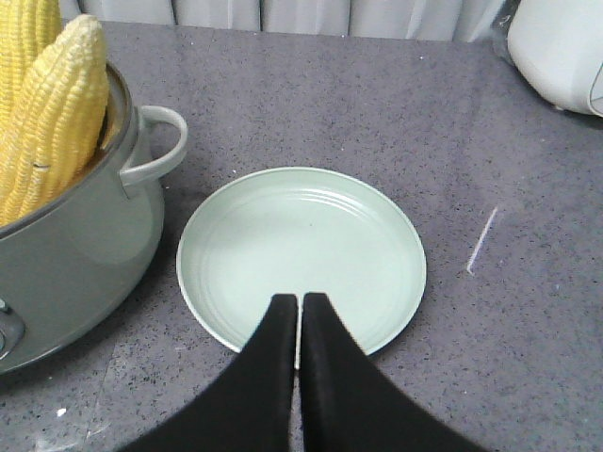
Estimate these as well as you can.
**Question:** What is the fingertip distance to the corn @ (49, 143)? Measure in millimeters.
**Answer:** 208

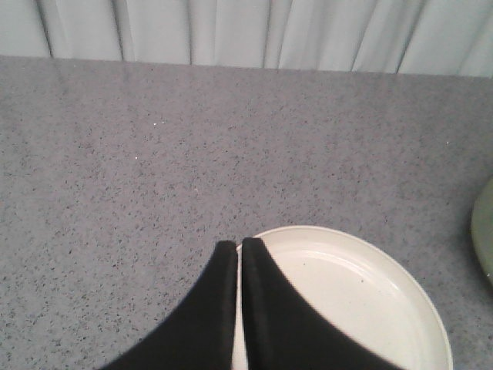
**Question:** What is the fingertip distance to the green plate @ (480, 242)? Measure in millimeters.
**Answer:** 333

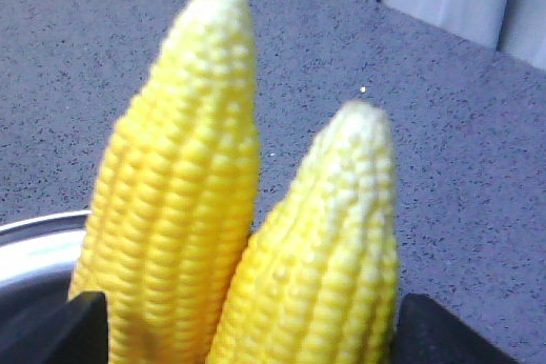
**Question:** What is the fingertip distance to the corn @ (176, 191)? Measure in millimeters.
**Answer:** 37

